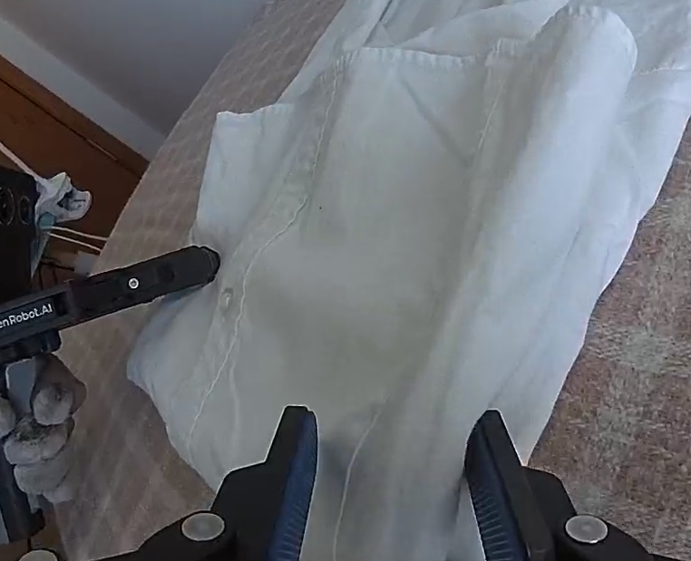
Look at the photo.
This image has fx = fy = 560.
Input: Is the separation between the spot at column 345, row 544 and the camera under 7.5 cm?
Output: No.
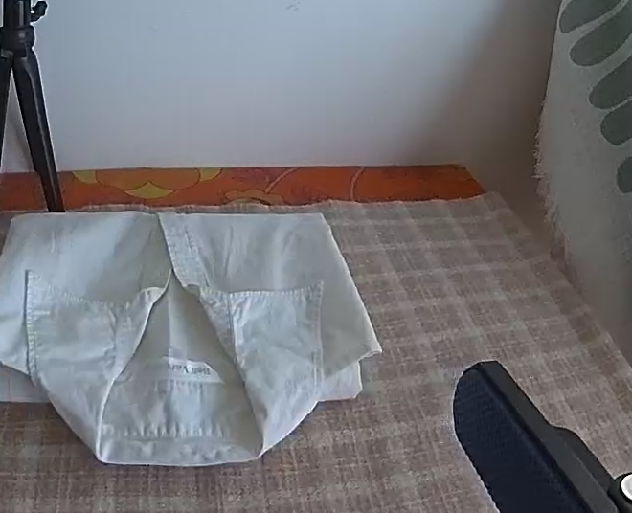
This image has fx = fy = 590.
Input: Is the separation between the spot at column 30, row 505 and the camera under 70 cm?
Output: Yes.
